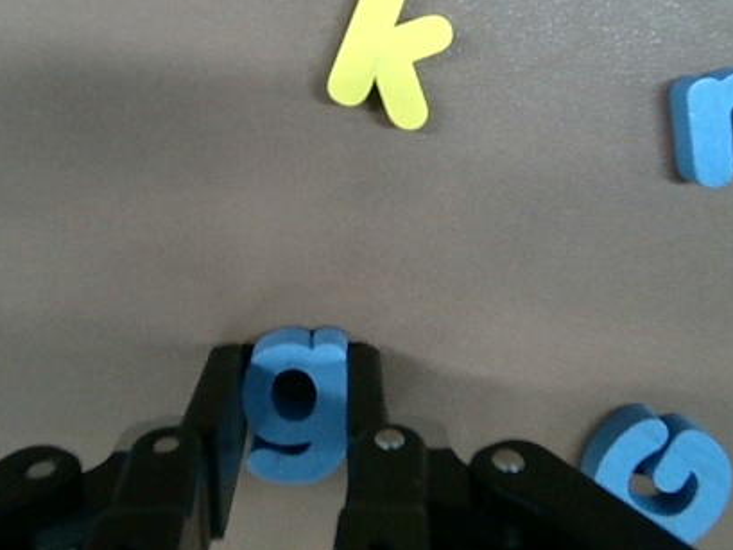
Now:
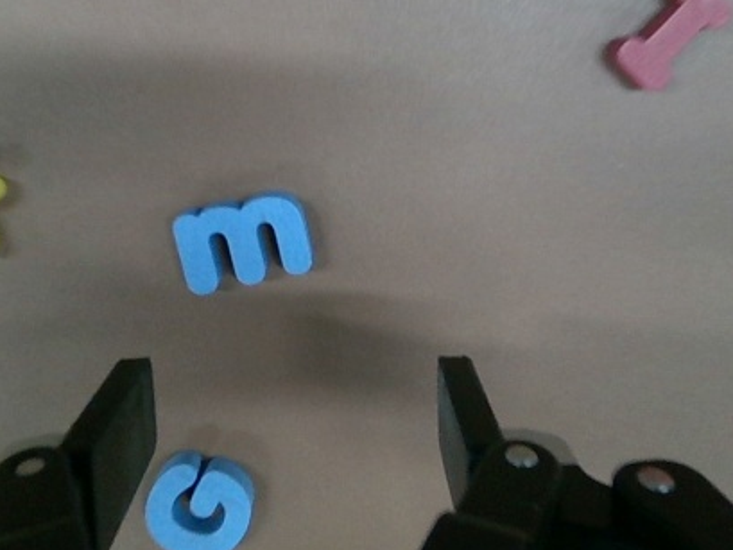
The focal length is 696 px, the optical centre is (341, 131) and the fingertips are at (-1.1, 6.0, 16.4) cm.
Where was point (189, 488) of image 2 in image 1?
[657, 451]
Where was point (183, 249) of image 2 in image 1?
[698, 124]
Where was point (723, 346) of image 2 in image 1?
out of view
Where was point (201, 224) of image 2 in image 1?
[725, 91]
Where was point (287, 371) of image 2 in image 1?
out of view
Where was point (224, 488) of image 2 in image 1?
[703, 451]
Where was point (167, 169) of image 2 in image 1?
[652, 27]
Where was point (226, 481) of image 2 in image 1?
[706, 441]
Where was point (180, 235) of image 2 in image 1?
[695, 104]
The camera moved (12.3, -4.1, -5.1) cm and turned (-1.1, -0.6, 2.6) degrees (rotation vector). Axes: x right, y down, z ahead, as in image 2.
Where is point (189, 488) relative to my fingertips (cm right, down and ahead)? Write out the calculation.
Match in image 1: (657, 451)
Lens distortion: small
Without the rotation = (657, 451) rotated by (1.1, 0.6, -2.6) degrees = (677, 422)
Disparity in x = 677 - 189 = 488 px
Pixels from centre = 677 - 341 = 336 px
Depth = (focal length * move right - pixels from centre * move ahead) / disparity = (696 * 12.3 - 336 * (-5.1)) / 488 = (8560.8 - (-1713.6)) / 488 = 10274.4 / 488 = 21.1 cm
Right of the camera = (x - centre x) * depth / focal length = (189 - 341) * 21.1 / 696 = -4.6 cm
Down from the camera = (y - centre y) * depth / focal length = (488 - 131) * 21.1 / 696 = 10.8 cm
From the fingertips = (right, down, depth) - fingertips = (-4.6, 10.8, 21.1) - (-1.1, 6.0, 16.4) = (-3.5, 4.8, 4.7) cm
Between the fingers? no
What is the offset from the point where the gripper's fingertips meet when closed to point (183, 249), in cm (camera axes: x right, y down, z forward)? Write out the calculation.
Match in image 1: (698, 124)
Lens distortion: small
Without the rotation = (698, 124) rotated by (1.1, 0.6, -2.6) degrees = (706, 94)
Disparity in x = 706 - 183 = 523 px
Pixels from centre = 706 - 341 = 365 px
Depth = (focal length * move right - pixels from centre * move ahead) / disparity = (696 * 12.3 - 365 * (-5.1)) / 523 = (8560.8 - (-1861.5)) / 523 = 10422.3 / 523 = 19.9 cm
Right of the camera = (x - centre x) * depth / focal length = (183 - 341) * 19.9 / 696 = -4.5 cm
Down from the camera = (y - centre y) * depth / focal length = (249 - 131) * 19.9 / 696 = 3.4 cm
From the fingertips = (right, down, depth) - fingertips = (-4.5, 3.4, 19.9) - (-1.1, 6.0, 16.4) = (-3.4, -2.6, 3.5) cm
Between the fingers? no
